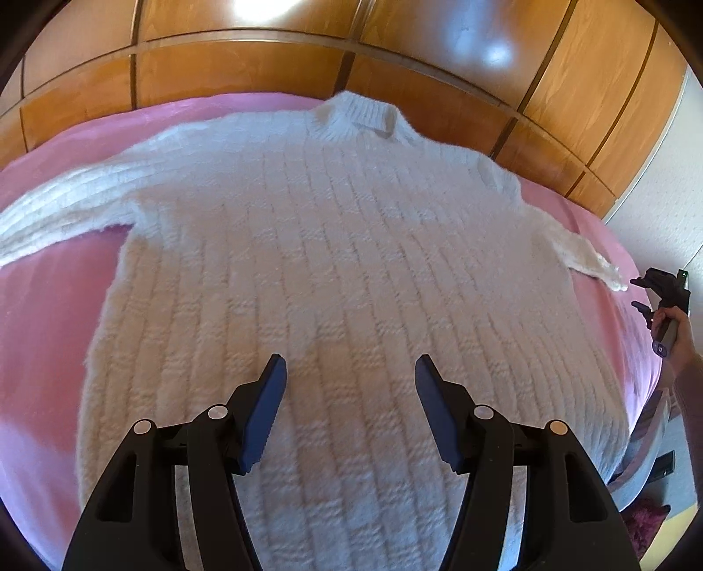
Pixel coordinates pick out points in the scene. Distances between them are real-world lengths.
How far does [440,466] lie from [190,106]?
506mm

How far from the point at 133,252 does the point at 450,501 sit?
0.243 metres

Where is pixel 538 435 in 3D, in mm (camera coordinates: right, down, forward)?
(60, 46, 64)

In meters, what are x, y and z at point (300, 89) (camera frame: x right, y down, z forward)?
(-0.089, -0.350, 0.364)

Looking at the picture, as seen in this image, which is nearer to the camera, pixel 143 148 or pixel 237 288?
pixel 237 288

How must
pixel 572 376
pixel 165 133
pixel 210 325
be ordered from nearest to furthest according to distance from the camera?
1. pixel 210 325
2. pixel 572 376
3. pixel 165 133

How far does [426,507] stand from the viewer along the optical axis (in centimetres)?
9.8

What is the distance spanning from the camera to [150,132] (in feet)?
0.763

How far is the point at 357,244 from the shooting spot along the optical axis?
0.628 feet

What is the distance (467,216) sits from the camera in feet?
0.844

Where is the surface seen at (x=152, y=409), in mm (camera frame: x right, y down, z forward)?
(-95, 55, 95)

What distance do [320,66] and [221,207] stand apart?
35.2cm

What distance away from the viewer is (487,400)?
0.144 metres

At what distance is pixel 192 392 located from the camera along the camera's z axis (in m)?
0.107

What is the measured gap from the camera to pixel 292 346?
0.443ft

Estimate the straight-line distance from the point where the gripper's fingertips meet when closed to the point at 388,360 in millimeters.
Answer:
25

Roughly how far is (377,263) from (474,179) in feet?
0.772

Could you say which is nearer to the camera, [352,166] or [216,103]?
[352,166]

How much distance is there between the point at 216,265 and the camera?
5.99 inches

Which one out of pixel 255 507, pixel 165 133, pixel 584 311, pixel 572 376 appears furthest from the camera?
pixel 584 311

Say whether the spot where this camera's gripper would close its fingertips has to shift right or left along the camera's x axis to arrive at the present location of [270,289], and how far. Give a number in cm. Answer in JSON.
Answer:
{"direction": "left", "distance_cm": 4.7}

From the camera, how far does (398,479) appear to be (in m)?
0.106

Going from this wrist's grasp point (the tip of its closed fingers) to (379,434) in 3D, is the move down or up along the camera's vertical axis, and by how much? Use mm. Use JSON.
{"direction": "down", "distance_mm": 34}

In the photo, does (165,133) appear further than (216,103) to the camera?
No

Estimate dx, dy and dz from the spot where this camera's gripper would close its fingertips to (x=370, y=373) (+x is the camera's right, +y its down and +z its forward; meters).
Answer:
(0.010, 0.007, 0.007)

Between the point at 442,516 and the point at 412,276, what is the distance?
0.509 feet

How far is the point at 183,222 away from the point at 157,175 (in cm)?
7.8
